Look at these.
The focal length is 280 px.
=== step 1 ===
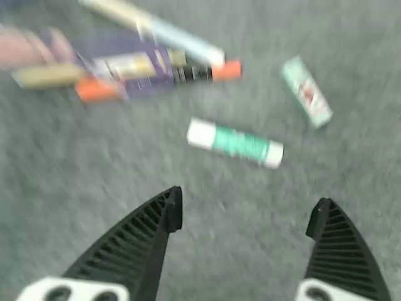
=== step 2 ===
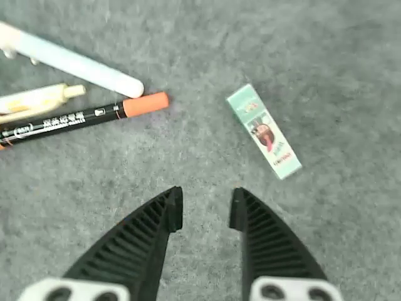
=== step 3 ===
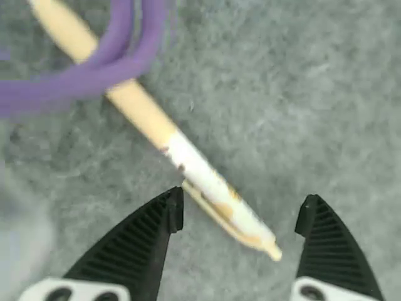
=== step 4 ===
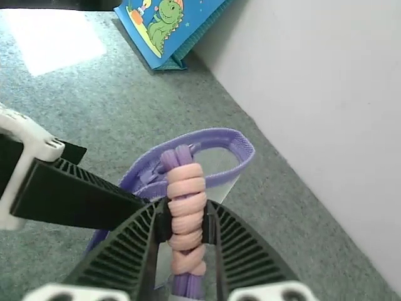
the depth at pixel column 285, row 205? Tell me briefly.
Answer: 477mm, roughly.
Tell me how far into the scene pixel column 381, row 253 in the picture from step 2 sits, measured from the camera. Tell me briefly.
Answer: Approximately 200mm.
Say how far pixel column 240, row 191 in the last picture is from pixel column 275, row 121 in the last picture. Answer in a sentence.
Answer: My estimate is 169mm.
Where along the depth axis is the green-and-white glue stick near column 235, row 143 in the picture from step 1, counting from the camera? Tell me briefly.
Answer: Maybe 235mm.
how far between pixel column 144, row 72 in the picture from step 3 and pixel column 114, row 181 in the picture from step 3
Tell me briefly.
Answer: Close to 49mm.
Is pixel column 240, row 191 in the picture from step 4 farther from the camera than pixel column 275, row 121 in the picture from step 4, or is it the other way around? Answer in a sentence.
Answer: That would be pixel column 275, row 121 in the picture from step 4.
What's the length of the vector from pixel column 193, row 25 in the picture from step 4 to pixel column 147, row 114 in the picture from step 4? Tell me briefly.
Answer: Somewhere around 188mm.
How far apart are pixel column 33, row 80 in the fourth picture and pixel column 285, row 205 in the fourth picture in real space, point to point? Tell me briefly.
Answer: approx 449mm
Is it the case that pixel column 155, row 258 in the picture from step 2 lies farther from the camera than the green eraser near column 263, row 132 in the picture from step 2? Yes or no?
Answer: no
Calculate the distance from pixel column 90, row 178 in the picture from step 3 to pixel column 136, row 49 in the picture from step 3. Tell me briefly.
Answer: 58mm
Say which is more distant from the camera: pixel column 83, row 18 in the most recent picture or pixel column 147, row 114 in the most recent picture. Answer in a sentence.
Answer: Pixel column 83, row 18 in the most recent picture is further.
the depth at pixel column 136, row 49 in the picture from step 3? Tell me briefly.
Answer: 106mm from the camera.
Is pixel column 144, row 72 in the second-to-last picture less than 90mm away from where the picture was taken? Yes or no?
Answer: no
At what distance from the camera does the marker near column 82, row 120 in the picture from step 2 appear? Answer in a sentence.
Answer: The depth is 163mm.
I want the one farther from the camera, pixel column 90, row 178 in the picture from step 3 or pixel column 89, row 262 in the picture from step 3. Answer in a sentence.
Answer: Pixel column 90, row 178 in the picture from step 3 is the more distant one.
